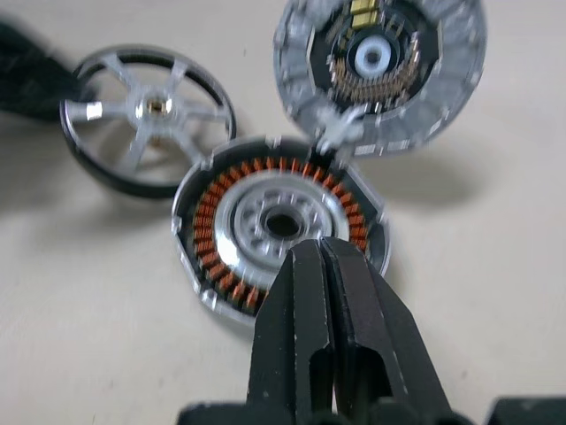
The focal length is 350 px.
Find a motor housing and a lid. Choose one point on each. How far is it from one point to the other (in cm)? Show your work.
Motor housing: pixel (283, 221), depth ≈ 15.8 cm
Lid: pixel (380, 63), depth ≈ 16.2 cm
Difference across the image ≈ 8.7 cm
Depth difference = 16.2 − 15.8 = 0.4 cm
Distance = √(difference across the image² + depth difference²) = √(8.7² + 0.4²) = 8.7 cm
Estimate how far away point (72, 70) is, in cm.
16.4
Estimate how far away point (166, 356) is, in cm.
14.0
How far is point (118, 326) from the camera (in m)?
0.14
